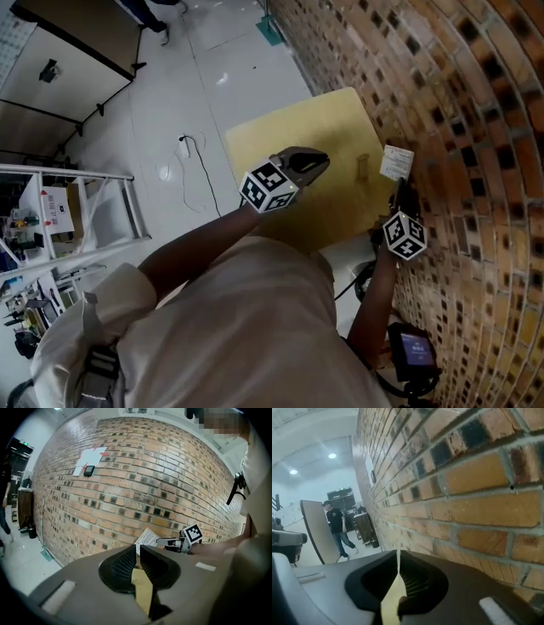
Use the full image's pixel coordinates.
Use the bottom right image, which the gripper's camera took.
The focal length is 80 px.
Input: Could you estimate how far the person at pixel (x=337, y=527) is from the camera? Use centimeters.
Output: 196.2
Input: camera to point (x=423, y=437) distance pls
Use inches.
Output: 5.7
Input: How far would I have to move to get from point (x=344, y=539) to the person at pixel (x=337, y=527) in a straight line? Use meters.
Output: 0.430
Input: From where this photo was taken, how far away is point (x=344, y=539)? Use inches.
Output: 82.7
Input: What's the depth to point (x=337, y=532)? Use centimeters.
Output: 196.9
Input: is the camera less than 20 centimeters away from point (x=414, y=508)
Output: no
